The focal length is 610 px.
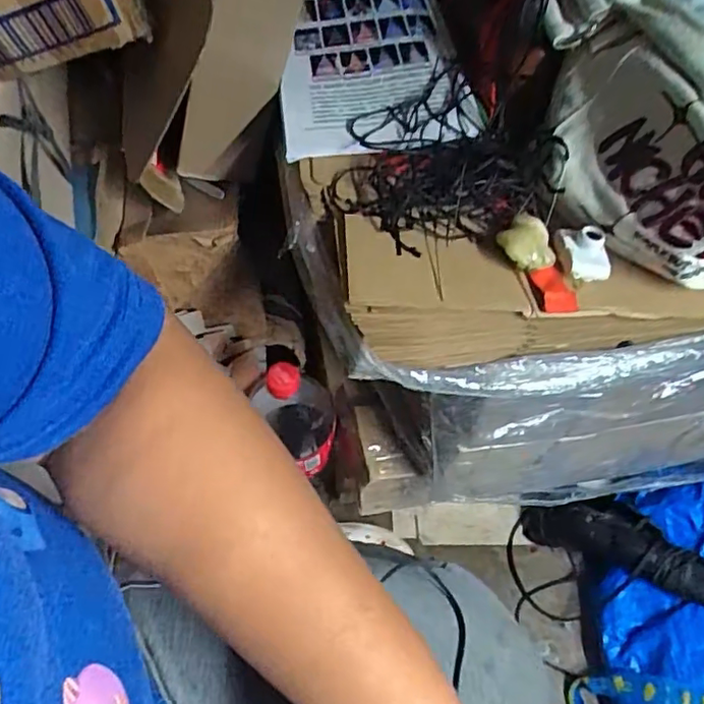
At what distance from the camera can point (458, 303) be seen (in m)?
0.417

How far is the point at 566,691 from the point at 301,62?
0.719 meters

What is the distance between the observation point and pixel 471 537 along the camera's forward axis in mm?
800

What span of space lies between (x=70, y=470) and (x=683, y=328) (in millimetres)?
416

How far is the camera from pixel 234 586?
23.1 centimetres

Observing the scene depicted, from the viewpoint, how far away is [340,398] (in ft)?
2.174

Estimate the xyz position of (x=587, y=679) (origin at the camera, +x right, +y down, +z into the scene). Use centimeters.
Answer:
(26.6, 37.0, 69.1)

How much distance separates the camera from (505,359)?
1.445 ft

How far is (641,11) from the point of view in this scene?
0.385 metres

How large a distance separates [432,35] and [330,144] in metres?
0.159

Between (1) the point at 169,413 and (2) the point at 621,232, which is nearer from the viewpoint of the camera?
(1) the point at 169,413

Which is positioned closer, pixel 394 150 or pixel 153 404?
pixel 153 404

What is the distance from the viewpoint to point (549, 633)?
73.4cm

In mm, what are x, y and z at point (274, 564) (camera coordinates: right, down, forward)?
(-29, 80, 229)

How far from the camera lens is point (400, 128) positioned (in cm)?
47.5

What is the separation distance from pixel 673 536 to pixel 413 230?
0.534 metres

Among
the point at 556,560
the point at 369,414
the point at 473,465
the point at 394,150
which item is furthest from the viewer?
the point at 556,560

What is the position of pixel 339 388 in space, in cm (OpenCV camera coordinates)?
(-1.4, 3.9, 66.2)

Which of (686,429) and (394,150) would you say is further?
(686,429)

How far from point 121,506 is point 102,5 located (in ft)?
1.185

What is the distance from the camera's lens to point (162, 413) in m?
0.232

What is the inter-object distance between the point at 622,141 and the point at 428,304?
0.169 m

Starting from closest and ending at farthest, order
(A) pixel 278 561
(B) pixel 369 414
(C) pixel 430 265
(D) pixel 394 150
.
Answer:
(A) pixel 278 561, (C) pixel 430 265, (D) pixel 394 150, (B) pixel 369 414
